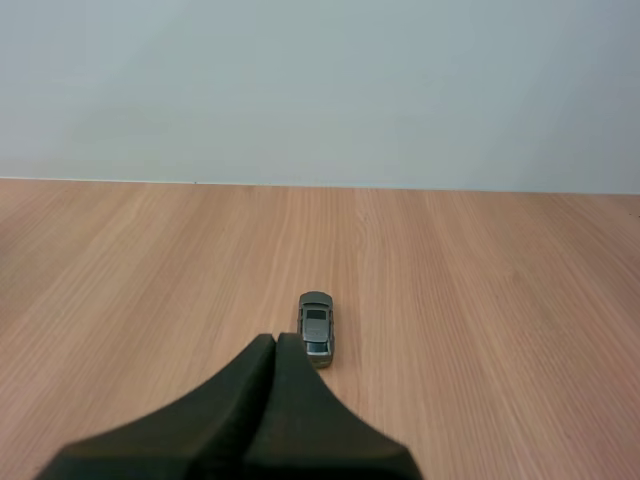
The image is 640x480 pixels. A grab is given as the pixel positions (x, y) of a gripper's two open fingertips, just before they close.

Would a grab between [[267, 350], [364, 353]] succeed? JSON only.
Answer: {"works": true}

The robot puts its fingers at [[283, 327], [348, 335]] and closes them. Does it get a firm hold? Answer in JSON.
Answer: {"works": true}

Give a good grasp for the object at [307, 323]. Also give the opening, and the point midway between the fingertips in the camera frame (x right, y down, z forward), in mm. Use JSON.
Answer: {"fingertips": [[282, 329], [348, 333]], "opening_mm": 48, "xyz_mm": [-5, 64, 286]}

